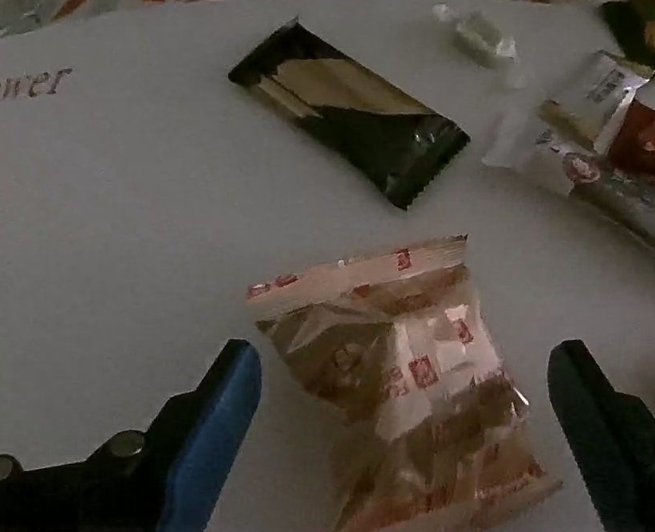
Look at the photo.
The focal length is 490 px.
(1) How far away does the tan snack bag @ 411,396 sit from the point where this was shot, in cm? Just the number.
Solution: 10.1
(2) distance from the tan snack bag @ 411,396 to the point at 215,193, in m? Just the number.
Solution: 0.105
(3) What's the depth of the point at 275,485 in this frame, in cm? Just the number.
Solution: 13.5
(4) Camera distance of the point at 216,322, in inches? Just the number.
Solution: 6.1
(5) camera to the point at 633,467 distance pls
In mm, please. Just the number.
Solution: 59
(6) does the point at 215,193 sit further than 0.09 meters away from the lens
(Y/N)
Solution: Y
